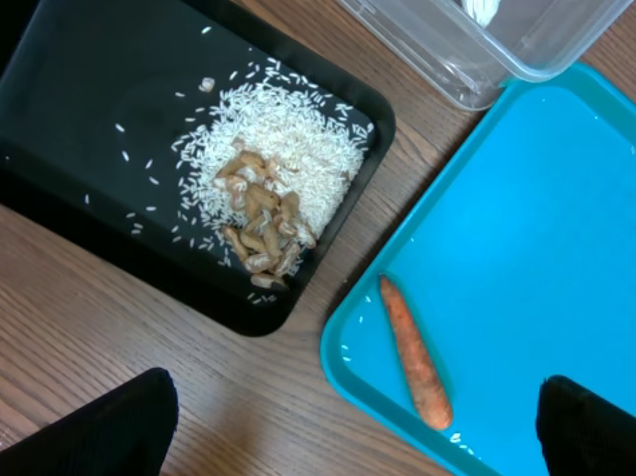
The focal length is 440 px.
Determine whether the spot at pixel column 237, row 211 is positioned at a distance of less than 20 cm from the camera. No.
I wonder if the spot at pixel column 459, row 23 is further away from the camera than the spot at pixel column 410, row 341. No.
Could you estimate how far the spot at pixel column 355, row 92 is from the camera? 30.6 cm.
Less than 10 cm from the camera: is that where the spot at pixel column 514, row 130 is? No.
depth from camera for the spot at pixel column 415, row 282 33.1 cm.
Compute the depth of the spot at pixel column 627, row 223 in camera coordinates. 31.8 cm.
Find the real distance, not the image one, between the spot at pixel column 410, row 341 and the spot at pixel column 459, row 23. 21.3 cm.
